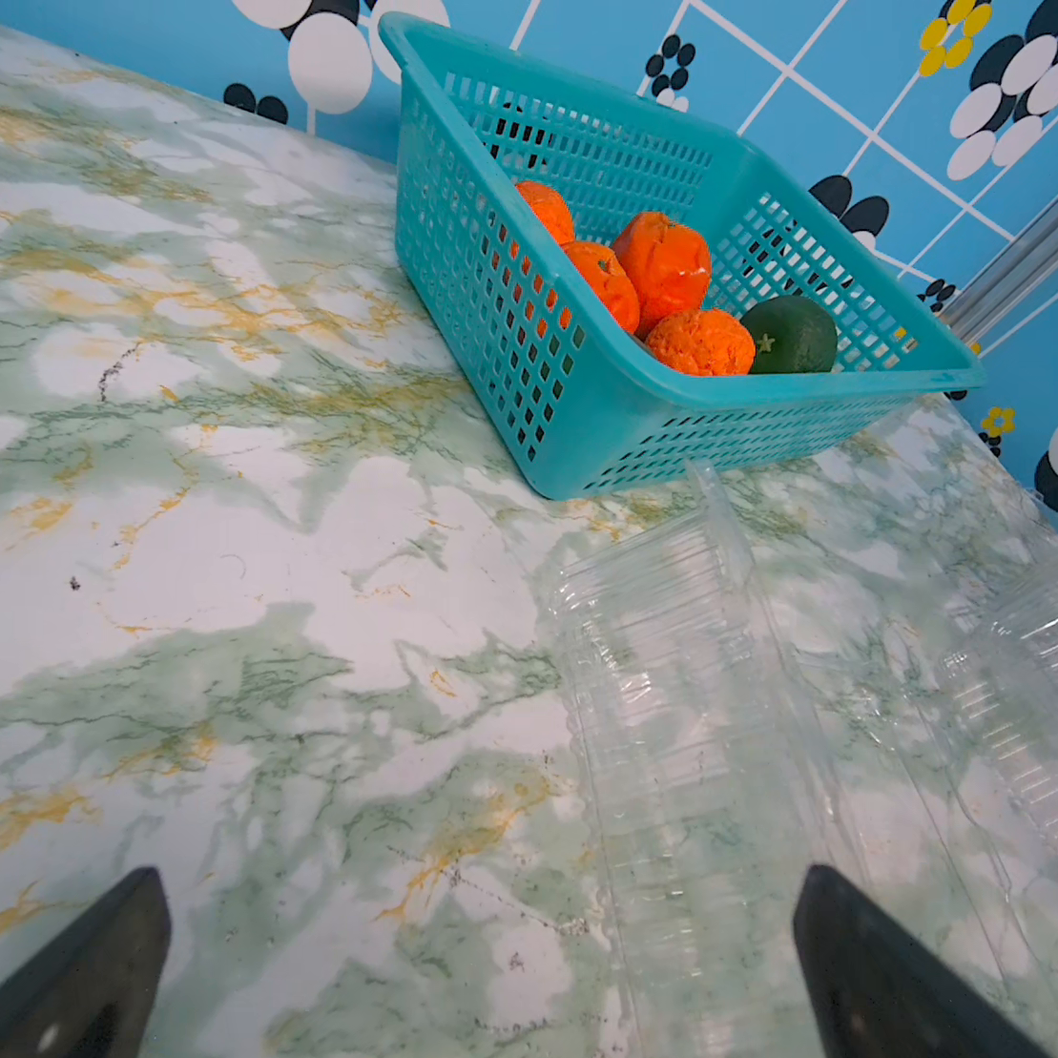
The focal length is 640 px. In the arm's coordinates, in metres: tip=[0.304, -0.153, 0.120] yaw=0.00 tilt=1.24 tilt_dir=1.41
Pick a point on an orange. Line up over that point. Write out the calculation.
Orange: pixel (664, 256)
Going straight down, the gripper lands at: (299, 1016)
Gap right in the image: about 0.152 m
Gap up in the image: about 0.380 m
Image right, in the arm's axes = (cos(yaw), sin(yaw)) = (cos(0.00), sin(0.00)) = (1.000, 0.000)
Image up, in the arm's axes = (-sin(yaw), cos(yaw)) = (0.000, 1.000)
Move = gap right * image right + gap up * image up = 0.152 * (1.000, 0.000) + 0.380 * (0.000, 1.000) = (0.152, 0.380) m
Goal = tip + move = (0.304, -0.153) + (0.152, 0.380) = (0.456, 0.227) m
Length of the move = sqrt(0.152^2 + 0.380^2) = 0.409 m
Lined up to begin with (within 0.02 m)? 0.409 >= 0.02, so no
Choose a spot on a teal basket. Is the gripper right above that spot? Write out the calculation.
Teal basket: pixel (601, 423)
Going straight down, the gripper lands at: (299, 1016)
Gap right in the image: about 0.077 m
Gap up in the image: about 0.187 m
Image right, in the arm's axes = (cos(yaw), sin(yaw)) = (cos(0.00), sin(0.00)) = (1.000, 0.000)
Image up, in the arm's axes = (-sin(yaw), cos(yaw)) = (0.000, 1.000)
Move = gap right * image right + gap up * image up = 0.077 * (1.000, 0.000) + 0.187 * (0.000, 1.000) = (0.077, 0.187) m
Goal = tip + move = (0.304, -0.153) + (0.077, 0.187) = (0.381, 0.034) m
Length of the move = sqrt(0.077^2 + 0.187^2) = 0.202 m
Lined up (within 0.02 m)? 0.202 >= 0.02, so no
